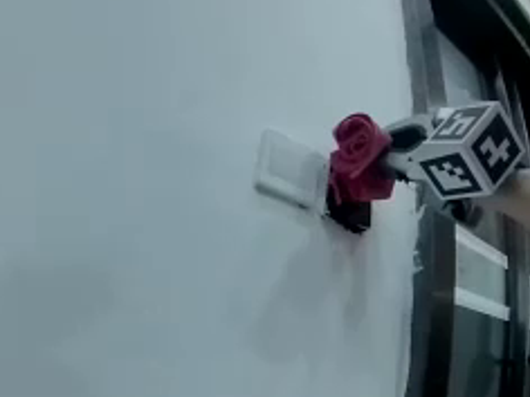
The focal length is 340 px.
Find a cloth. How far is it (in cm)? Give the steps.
Location: (358, 180)
Endpoints: (355, 115), (363, 200)
Apparent span = sqrt((363 - 355)^2 + (200 - 115)^2) = 85 px
Physical span ≈ 10.9 cm
Distance from the camera = focal length * physical span / apparent span = 340 * 10.9 / 85 = 43.6 cm
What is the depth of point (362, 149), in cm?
39.7
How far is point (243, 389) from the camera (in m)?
0.337
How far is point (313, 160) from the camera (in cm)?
43.4
